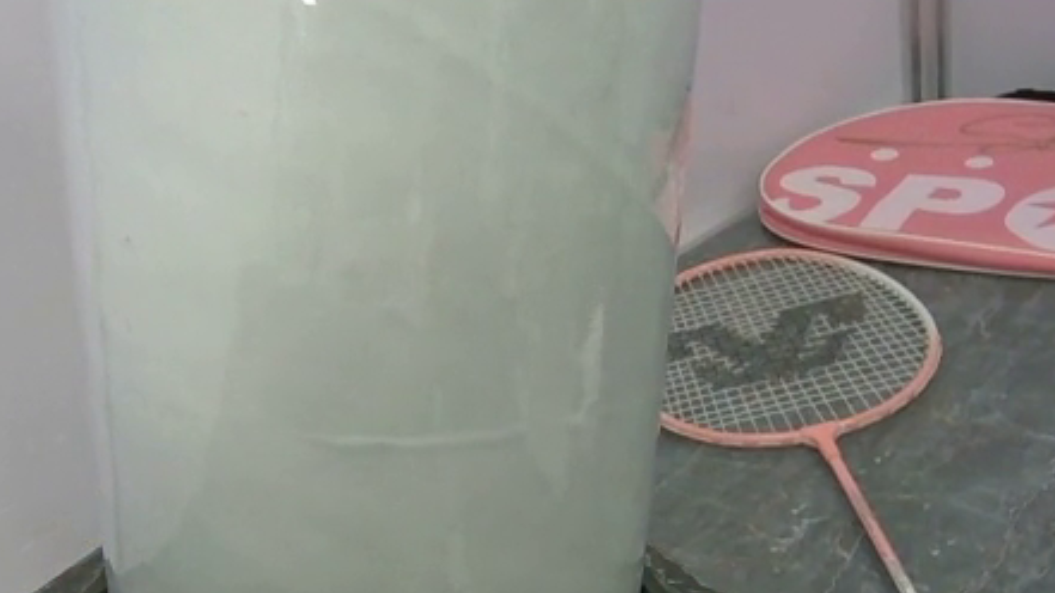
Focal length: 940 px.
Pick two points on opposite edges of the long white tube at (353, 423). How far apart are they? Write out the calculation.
Physical size ≈ 5.8 cm
Opposite edges: (99, 423), (656, 423)
Size in the image = 656 − 99 = 557 px
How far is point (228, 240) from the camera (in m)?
0.08
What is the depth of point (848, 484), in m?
0.53
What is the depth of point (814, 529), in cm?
51.6
